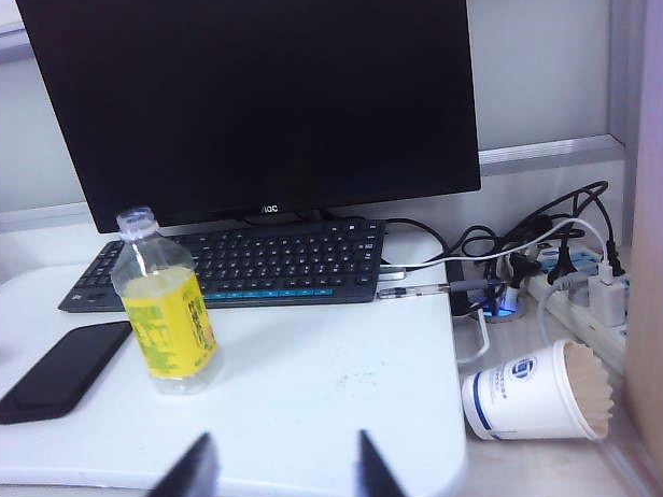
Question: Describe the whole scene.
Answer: A white desk holds a black monitor, a black keyboard, a dark phone and a clear bottle with a yellow label. To the right, a white paper cup lies on its side near a pen, tangled cables and a power strip. Two blurry dark gripper tips show at the bottom edge.

Question: What's the range from the camera to the paper cup at (x=538, y=391)?
Answer: Along the camera's viewing axis, the paper cup at (x=538, y=391) is 14.3 in out.

Question: Distance, the bottle at (x=168, y=315) to the power strip at (x=587, y=321)?
Answer: Straight-line distance, the bottle at (x=168, y=315) to the power strip at (x=587, y=321): 15.9 in.

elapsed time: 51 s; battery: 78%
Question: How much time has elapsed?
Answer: 51 s

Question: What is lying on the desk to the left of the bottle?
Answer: A dark phone

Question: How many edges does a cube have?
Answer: 12 edges

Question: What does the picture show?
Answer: A white desk with a monitor, keyboard, phone and bottle, beside cables and a tipped paper cup.

Question: distance camera the power strip at (x=587, y=321)
Answer: The depth of the power strip at (x=587, y=321) is 19.5 in.

Question: depth from camera for the bottle at (x=168, y=315)
Answer: Judging by eye, the bottle at (x=168, y=315) is 16.7 in from the camera.

